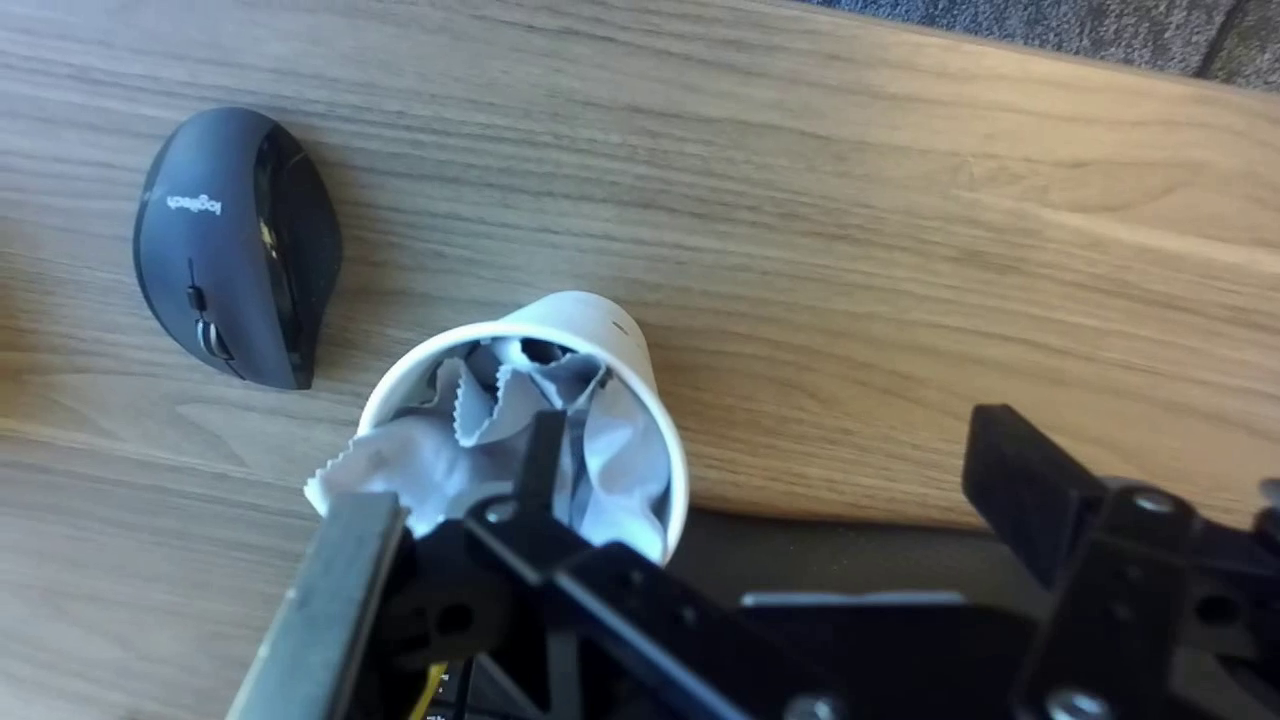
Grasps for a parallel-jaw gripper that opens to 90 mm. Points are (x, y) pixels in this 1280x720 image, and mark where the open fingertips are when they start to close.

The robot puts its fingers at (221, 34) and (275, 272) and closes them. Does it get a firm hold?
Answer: No

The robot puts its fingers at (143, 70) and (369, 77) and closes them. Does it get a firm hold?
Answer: No

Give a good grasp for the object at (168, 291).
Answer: [[138, 162], [365, 192]]

